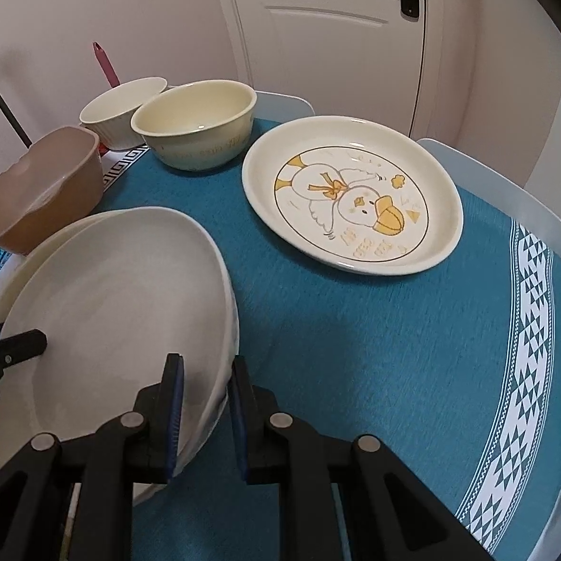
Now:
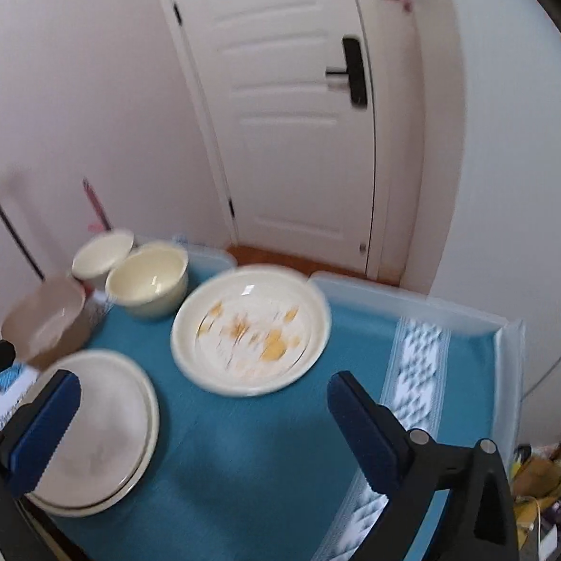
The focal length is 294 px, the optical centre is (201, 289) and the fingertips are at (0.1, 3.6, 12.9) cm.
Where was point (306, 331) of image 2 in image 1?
[426, 205]
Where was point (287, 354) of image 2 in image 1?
[407, 231]
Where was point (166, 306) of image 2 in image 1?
[221, 153]
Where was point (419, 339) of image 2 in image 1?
[529, 247]
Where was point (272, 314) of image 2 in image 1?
[375, 175]
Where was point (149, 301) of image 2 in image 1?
[200, 137]
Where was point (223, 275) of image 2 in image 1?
[306, 118]
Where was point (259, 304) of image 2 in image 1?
[358, 160]
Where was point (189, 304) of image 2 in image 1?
[263, 145]
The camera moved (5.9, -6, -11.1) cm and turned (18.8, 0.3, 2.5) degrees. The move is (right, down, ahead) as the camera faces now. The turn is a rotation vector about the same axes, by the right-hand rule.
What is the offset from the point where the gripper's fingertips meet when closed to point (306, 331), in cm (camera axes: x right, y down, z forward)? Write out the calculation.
Same point in image 1: (426, 205)
Lens distortion: too large to triangulate
Depth by eye ≈ 29.1 cm
Right of the camera ≈ 11.0 cm
Down from the camera ≈ 4.3 cm
From the fingertips = (right, down, depth) - fingertips = (11.0, 4.3, 29.1) - (0.1, 3.6, 12.9) = (10.9, 0.7, 16.2) cm
Is that point where the fingertips would close? no
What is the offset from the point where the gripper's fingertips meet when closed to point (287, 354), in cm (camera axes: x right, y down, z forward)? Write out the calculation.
Same point in image 1: (407, 231)
Lens distortion: too large to triangulate
Depth by eye ≈ 28.3 cm
Right of the camera ≈ 8.7 cm
Down from the camera ≈ 6.5 cm
From the fingertips = (right, down, depth) - fingertips = (8.7, 6.5, 28.3) - (0.1, 3.6, 12.9) = (8.6, 2.9, 15.4) cm
Is that point where the fingertips would close? no
